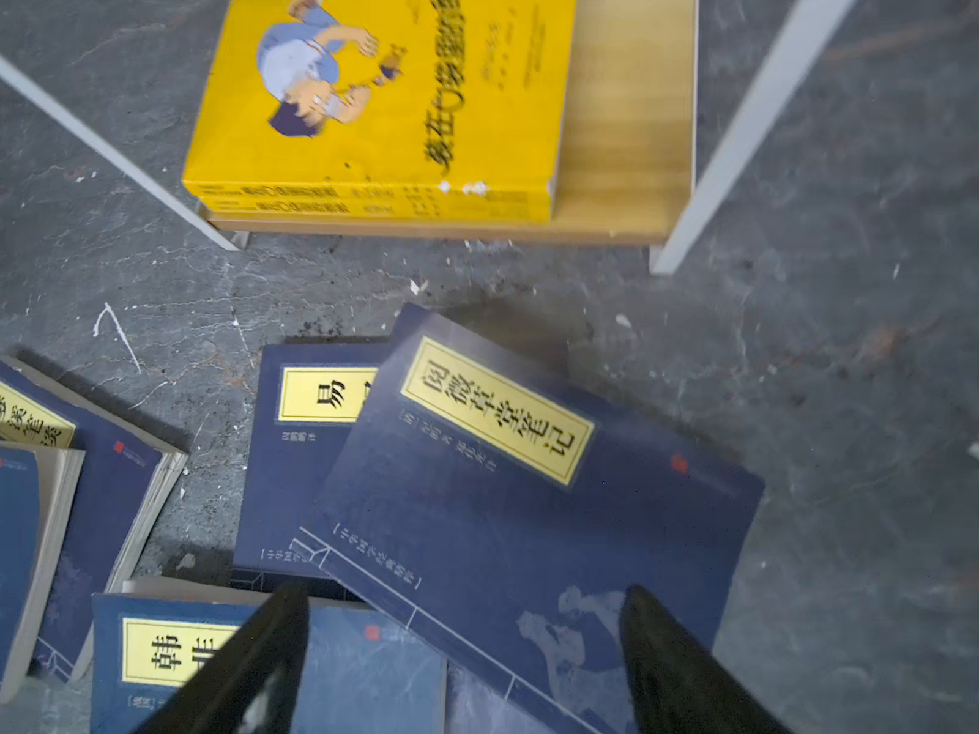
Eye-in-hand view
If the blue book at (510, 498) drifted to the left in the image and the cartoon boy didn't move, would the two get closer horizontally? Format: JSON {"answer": "yes"}
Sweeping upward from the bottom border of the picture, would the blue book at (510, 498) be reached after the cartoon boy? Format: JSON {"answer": "no"}
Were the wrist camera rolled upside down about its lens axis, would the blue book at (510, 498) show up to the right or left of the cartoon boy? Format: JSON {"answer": "left"}
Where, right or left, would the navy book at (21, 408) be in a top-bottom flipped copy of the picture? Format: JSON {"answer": "left"}
